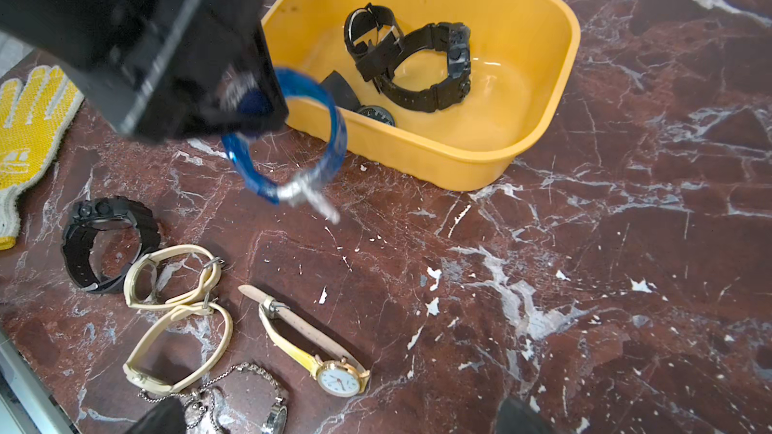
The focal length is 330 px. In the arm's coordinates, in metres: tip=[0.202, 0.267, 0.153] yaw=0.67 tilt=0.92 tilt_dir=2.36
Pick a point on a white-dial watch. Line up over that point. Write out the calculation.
White-dial watch: at (339, 378)
Going straight down, the gripper lands at: (372, 403)
Error right in the image ≈ -0.020 m
Error up in the image ≈ 0.013 m
Image right, in the arm's axes = (cos(yaw), sin(yaw)) = (cos(0.67), sin(0.67)) = (0.784, 0.621)
Image up, in the arm's axes = (-sin(yaw), cos(yaw)) = (-0.621, 0.784)
Move = error right × image right + error up × image up = -0.020 × (0.784, 0.621) + 0.013 × (-0.621, 0.784) = (-0.024, -0.002) m
New position = tip + move = (0.202, 0.267) + (-0.024, -0.002) = (0.178, 0.265) m
Length of the move = √((-0.024)² + (-0.002)²) = 0.024 m
Lined up already (within 0.02 m)? 0.024 ≥ 0.02, so no
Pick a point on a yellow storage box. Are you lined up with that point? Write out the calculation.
Yellow storage box: at (437, 172)
Going straight down, the gripper lands at: (372, 403)
Error right in the image ≈ 0.056 m
Error up in the image ≈ 0.148 m
Image right, in the arm's axes = (cos(yaw), sin(yaw)) = (cos(0.67), sin(0.67)) = (0.784, 0.621)
Image up, in the arm's axes = (-sin(yaw), cos(yaw)) = (-0.621, 0.784)
Move = error right × image right + error up × image up = 0.056 × (0.784, 0.621) + 0.148 × (-0.621, 0.784) = (-0.048, 0.151) m
New position = tip + move = (0.202, 0.267) + (-0.048, 0.151) = (0.154, 0.418) m
Length of the move = √((-0.048)² + 0.151²) = 0.158 m
Lined up (within 0.02 m)? 0.158 ≥ 0.02, so no
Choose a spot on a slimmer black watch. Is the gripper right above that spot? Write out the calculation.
Slimmer black watch: at (370, 32)
Going straight down, the gripper lands at: (372, 403)
Error right in the image ≈ 0.010 m
Error up in the image ≈ 0.321 m
Image right, in the arm's axes = (cos(yaw), sin(yaw)) = (cos(0.67), sin(0.67)) = (0.784, 0.621)
Image up, in the arm's axes = (-sin(yaw), cos(yaw)) = (-0.621, 0.784)
Move = error right × image right + error up × image up = 0.010 × (0.784, 0.621) + 0.321 × (-0.621, 0.784) = (-0.192, 0.258) m
New position = tip + move = (0.202, 0.267) + (-0.192, 0.258) = (0.010, 0.525) m
Length of the move = √((-0.192)² + 0.258²) = 0.322 m
Lined up (within 0.02 m)? 0.322 ≥ 0.02, so no
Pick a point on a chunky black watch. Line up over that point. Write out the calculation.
Chunky black watch: at (432, 66)
Going straight down, the gripper lands at: (372, 403)
Error right in the image ≈ 0.070 m
Error up in the image ≈ 0.278 m
Image right, in the arm's axes = (cos(yaw), sin(yaw)) = (cos(0.67), sin(0.67)) = (0.784, 0.621)
Image up, in the arm's axes = (-sin(yaw), cos(yaw)) = (-0.621, 0.784)
Move = error right × image right + error up × image up = 0.070 × (0.784, 0.621) + 0.278 × (-0.621, 0.784) = (-0.118, 0.261) m
New position = tip + move = (0.202, 0.267) + (-0.118, 0.261) = (0.084, 0.528) m
Length of the move = √((-0.118)² + 0.261²) = 0.286 m
Lined up already (within 0.02 m)? 0.286 ≥ 0.02, so no
